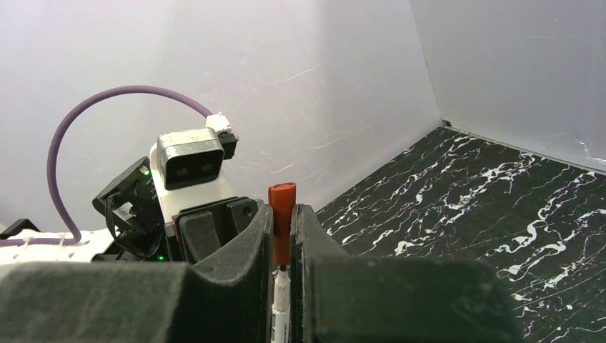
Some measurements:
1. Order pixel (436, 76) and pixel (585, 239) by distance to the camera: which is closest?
pixel (585, 239)
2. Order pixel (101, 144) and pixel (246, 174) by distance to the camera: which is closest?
pixel (101, 144)
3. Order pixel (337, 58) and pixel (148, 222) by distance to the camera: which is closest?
pixel (148, 222)
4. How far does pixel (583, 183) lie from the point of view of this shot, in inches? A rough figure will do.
22 inches
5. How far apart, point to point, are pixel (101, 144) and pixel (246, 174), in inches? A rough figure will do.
12 inches
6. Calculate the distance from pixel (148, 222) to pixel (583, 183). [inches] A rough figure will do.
27 inches
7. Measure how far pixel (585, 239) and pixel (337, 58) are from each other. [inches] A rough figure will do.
23 inches
